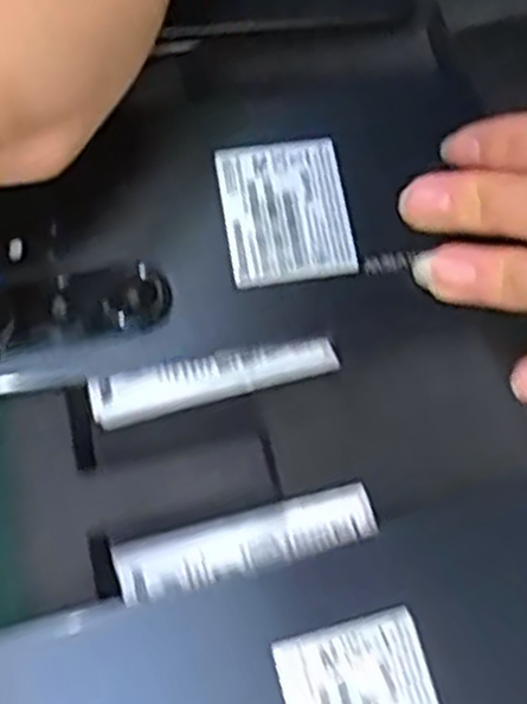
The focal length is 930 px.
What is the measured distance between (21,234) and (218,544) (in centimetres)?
10.2

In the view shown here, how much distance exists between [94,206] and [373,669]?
142mm

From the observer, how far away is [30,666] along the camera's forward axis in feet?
0.75

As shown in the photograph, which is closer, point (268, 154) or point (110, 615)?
point (110, 615)

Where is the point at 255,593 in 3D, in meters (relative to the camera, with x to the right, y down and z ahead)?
(-0.002, 0.059, 0.242)

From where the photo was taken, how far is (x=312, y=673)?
0.769 feet

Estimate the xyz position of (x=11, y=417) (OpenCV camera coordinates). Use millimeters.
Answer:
(-67, 17, 250)

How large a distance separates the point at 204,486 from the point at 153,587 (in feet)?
0.11

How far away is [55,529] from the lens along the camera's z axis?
0.820 ft

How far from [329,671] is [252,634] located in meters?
0.02

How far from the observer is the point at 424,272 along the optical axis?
10.12 inches

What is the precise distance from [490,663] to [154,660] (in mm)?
82

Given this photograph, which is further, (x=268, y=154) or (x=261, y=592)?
(x=268, y=154)

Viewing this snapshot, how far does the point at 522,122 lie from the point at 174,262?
103 mm

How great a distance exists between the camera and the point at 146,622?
0.774 ft

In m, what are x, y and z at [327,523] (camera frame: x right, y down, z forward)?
(0.017, 0.046, 0.262)

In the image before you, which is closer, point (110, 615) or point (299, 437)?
point (110, 615)

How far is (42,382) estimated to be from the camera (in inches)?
9.71

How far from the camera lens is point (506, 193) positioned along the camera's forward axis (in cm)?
24.9

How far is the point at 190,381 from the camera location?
27.1 cm

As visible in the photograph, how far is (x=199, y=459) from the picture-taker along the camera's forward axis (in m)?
0.25
